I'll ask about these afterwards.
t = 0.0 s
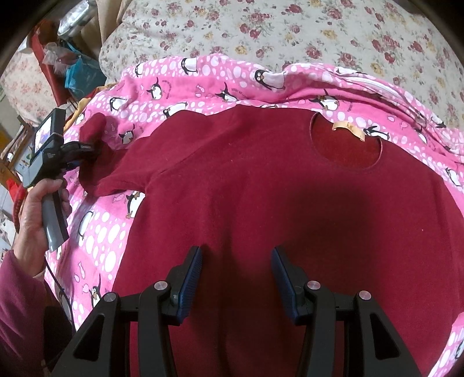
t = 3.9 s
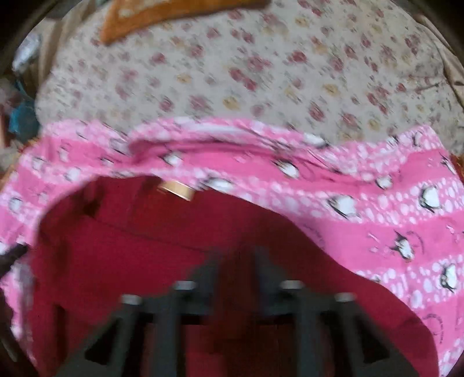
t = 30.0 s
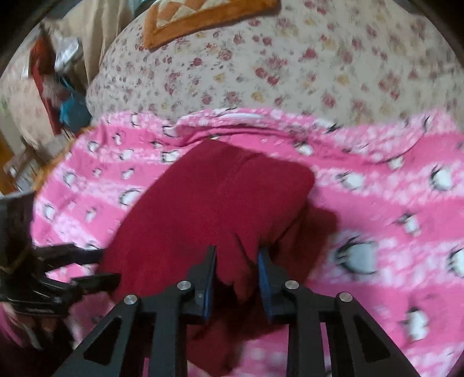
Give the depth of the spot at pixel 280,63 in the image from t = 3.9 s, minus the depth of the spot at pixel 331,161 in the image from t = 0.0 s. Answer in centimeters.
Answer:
5.4
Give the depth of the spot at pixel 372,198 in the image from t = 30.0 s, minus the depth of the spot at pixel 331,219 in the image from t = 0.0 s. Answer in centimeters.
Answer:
7.0
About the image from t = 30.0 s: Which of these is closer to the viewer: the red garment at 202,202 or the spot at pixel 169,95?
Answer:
red garment at 202,202
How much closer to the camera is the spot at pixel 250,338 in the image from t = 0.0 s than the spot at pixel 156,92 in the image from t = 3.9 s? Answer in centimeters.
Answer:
16.8
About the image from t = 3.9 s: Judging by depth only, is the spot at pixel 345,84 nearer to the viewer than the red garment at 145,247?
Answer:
no
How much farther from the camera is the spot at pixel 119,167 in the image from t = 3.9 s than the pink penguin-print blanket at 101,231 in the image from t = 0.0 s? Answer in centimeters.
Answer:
11.3
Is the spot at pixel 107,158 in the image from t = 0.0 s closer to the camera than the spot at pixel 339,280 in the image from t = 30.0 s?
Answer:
no
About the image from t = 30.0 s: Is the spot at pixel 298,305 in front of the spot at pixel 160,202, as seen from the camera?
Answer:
yes
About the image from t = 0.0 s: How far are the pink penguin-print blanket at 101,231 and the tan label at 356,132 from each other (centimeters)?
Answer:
36.5
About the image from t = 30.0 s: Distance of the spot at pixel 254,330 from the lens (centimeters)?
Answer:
13.2
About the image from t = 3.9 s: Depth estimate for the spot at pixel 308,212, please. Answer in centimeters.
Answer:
21.9
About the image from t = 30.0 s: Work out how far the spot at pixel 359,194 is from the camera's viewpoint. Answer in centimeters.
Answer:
21.6
